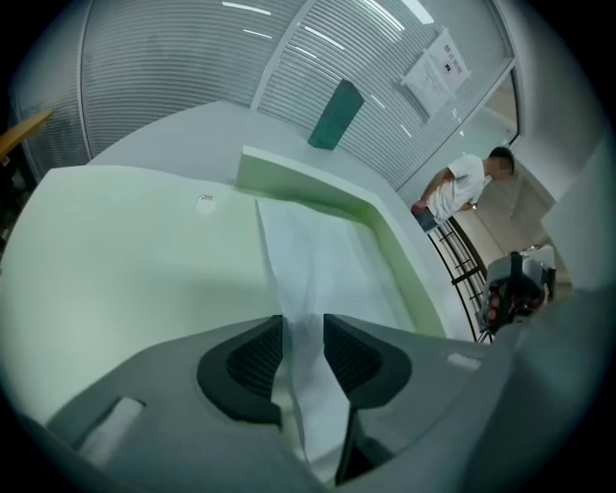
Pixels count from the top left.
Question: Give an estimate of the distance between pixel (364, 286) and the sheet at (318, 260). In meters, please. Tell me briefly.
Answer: The direct distance between pixel (364, 286) and the sheet at (318, 260) works out to 0.070 meters.

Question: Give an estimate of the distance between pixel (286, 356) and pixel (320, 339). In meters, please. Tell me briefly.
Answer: The direct distance between pixel (286, 356) and pixel (320, 339) works out to 0.035 meters.

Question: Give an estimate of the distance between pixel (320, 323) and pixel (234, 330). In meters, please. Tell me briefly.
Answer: The direct distance between pixel (320, 323) and pixel (234, 330) works out to 0.081 meters.

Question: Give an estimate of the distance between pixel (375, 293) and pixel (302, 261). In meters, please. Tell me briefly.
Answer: The direct distance between pixel (375, 293) and pixel (302, 261) works out to 0.107 meters.

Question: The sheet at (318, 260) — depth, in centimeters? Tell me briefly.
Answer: Seen from the camera, the sheet at (318, 260) lies at a depth of 16.5 centimeters.

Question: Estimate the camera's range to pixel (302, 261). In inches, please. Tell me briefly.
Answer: From the lens, pixel (302, 261) is about 6.1 inches away.

